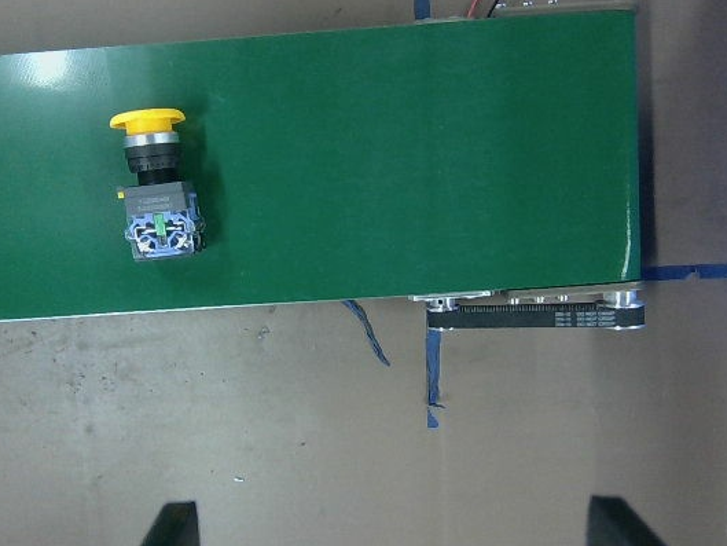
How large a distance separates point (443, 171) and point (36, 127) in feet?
0.76

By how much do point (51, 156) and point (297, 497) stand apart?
280 millimetres

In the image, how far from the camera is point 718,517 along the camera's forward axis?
1.519 feet

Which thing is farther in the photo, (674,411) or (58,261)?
(674,411)

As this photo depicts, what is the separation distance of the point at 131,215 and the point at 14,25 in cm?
18.9

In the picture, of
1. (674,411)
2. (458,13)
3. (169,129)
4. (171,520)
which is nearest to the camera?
(171,520)

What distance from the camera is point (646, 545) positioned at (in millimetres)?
122

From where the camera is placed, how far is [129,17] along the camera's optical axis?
419 mm

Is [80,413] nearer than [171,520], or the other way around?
[171,520]

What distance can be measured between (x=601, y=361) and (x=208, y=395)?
276mm

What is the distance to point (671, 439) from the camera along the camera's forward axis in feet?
1.50

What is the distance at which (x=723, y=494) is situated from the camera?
1.513 ft

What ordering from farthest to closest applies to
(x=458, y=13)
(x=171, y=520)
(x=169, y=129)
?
(x=458, y=13) → (x=169, y=129) → (x=171, y=520)

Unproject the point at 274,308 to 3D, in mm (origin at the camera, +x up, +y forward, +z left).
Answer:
(-25, 442, 62)

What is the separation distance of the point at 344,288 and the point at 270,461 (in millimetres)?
163

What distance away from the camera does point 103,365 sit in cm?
44.4

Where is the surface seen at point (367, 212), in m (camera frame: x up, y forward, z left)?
(0.034, 0.365, -0.002)

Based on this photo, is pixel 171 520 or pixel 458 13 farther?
pixel 458 13

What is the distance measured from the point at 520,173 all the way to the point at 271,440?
0.25 meters

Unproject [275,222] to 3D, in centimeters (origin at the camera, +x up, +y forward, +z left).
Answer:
(2.9, 36.5, 5.0)

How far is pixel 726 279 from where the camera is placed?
445mm

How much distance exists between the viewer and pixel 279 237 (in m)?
0.36

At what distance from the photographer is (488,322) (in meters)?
0.39
